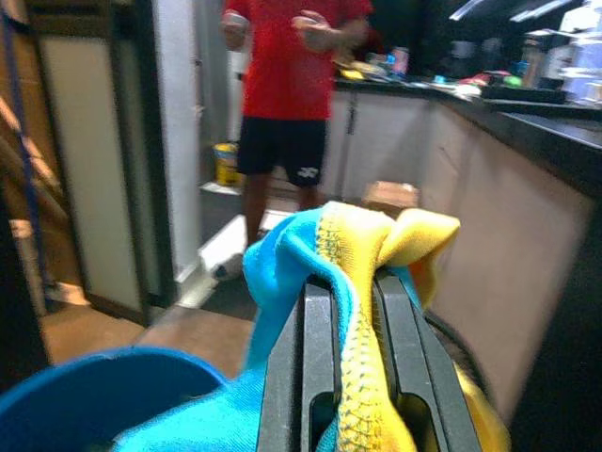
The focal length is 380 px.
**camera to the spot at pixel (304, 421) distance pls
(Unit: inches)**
About 2.4in from the camera.

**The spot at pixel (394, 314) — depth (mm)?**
The spot at pixel (394, 314) sits about 81mm away.

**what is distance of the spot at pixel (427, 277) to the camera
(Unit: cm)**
Close to 11.4cm.

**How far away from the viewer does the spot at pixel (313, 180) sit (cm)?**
It's roughly 141.8cm from the lens.

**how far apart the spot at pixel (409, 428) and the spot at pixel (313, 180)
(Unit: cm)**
I'd say 136.5cm.

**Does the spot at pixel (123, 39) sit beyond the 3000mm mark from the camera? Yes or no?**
No

